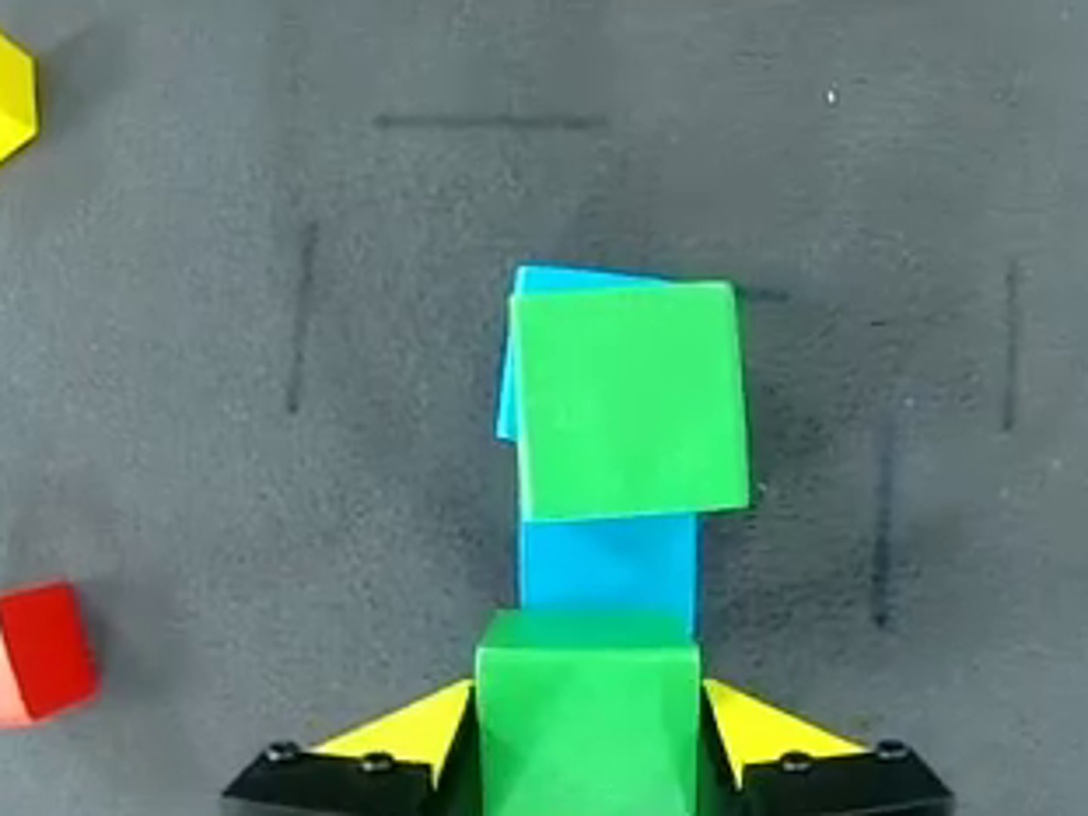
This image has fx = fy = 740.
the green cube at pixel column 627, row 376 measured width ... 2.8 centimetres.
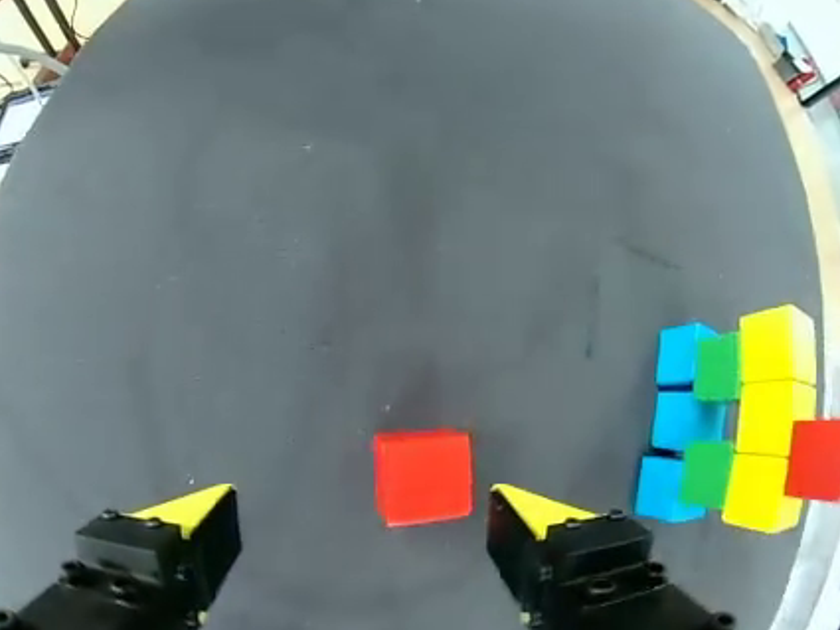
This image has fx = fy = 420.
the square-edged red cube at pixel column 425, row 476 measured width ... 3.2 centimetres.
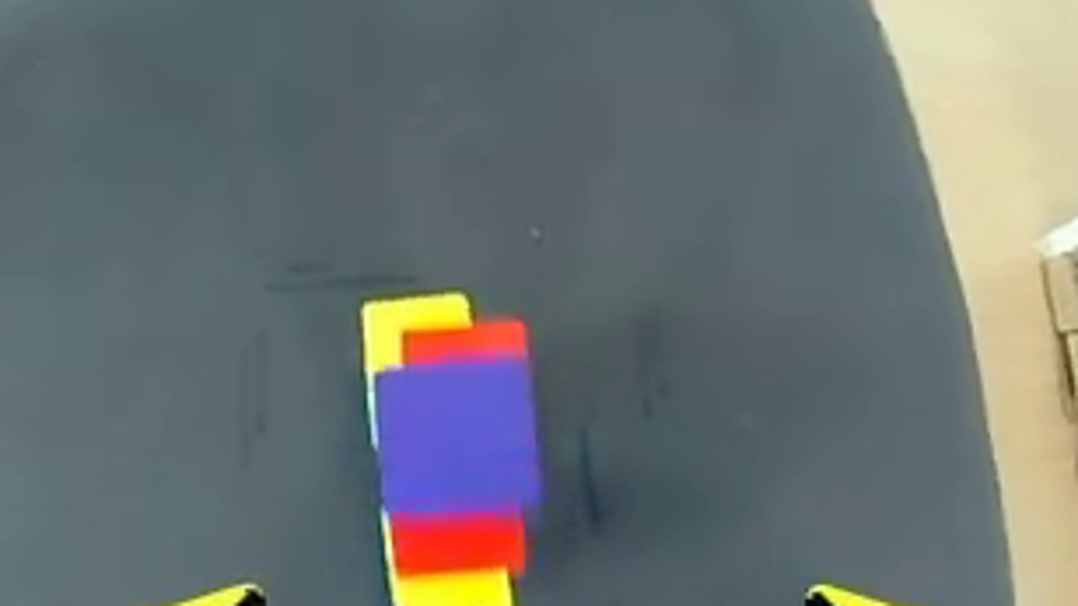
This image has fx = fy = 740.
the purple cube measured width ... 3.6 centimetres.
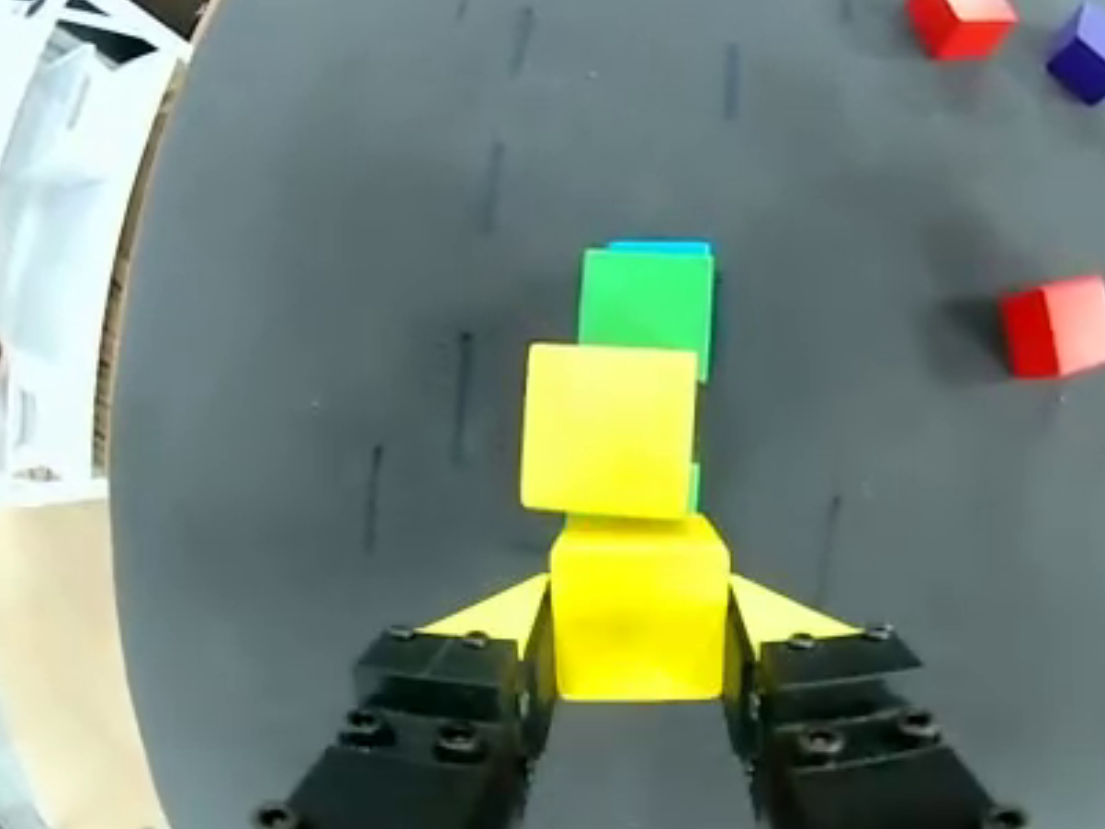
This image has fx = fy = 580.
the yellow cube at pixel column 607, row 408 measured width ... 3.0 centimetres.
